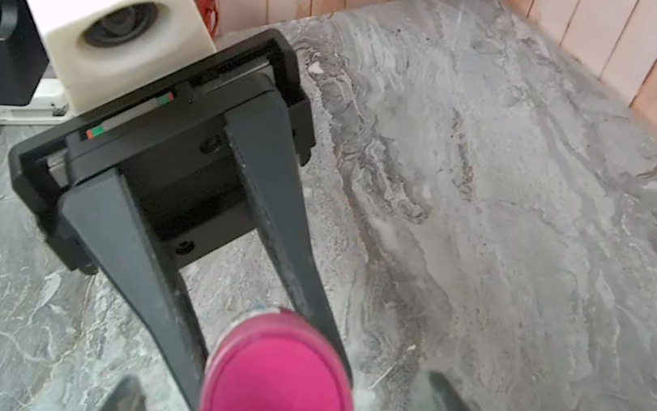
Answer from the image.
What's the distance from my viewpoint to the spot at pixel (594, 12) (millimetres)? 672 millimeters
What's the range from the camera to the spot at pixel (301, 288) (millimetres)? 164 millimeters
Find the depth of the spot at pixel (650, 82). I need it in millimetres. 634 millimeters
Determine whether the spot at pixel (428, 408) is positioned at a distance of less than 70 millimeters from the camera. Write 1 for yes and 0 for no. 0
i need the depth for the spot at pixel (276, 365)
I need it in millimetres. 120 millimeters
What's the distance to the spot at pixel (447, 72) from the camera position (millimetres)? 661 millimeters
